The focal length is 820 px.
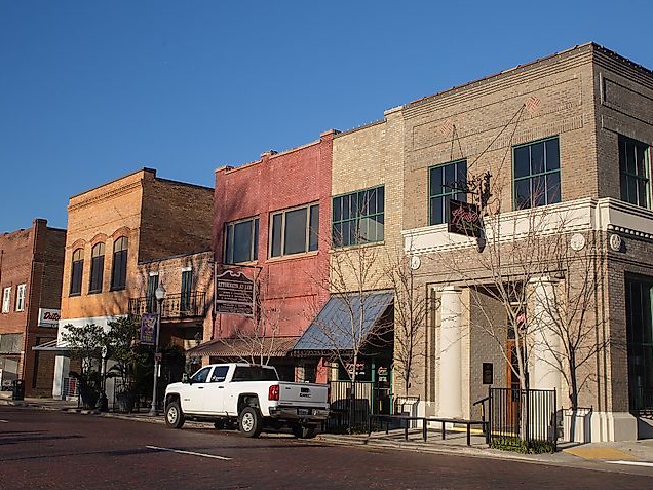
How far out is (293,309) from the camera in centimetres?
2921

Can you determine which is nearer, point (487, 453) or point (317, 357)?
point (487, 453)

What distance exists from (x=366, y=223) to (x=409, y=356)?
17.1ft

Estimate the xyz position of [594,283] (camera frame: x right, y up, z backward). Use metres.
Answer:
(6.39, -0.90, -19.89)

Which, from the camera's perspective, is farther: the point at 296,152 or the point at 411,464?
the point at 296,152

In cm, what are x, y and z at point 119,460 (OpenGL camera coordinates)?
(-354, -369, -1396)

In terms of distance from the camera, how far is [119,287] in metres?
39.9

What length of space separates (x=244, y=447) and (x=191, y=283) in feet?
59.8

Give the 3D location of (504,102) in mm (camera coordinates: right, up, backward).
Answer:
(4924, 3952, -22948)

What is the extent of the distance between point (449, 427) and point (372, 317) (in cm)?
388

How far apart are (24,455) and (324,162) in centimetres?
1675

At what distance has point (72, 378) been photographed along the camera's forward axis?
43059 mm

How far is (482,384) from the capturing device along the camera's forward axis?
23.1 m

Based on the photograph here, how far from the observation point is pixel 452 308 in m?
23.1

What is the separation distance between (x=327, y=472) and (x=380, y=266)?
13.1 m

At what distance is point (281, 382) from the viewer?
20.5 m

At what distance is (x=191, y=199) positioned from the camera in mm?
41141

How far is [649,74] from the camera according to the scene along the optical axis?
22.5 metres

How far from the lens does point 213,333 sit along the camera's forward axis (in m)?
32.9

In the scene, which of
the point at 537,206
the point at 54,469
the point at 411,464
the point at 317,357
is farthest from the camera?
the point at 317,357

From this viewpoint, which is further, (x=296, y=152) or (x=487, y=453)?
(x=296, y=152)

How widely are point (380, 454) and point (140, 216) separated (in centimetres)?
2432

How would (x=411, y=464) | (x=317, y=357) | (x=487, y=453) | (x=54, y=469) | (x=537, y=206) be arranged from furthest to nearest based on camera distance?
(x=317, y=357) > (x=537, y=206) > (x=487, y=453) > (x=411, y=464) > (x=54, y=469)
